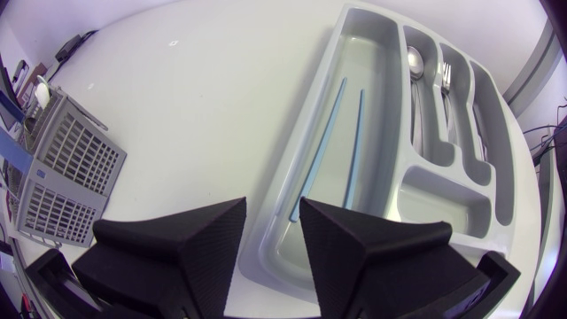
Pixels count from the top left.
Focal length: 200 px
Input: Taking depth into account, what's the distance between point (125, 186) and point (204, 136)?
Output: 116 millimeters
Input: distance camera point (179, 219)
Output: 74 millimeters
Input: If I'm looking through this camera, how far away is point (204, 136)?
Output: 207 millimeters
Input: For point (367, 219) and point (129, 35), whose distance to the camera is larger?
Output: Point (129, 35)
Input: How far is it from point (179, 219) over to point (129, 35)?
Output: 599 millimeters
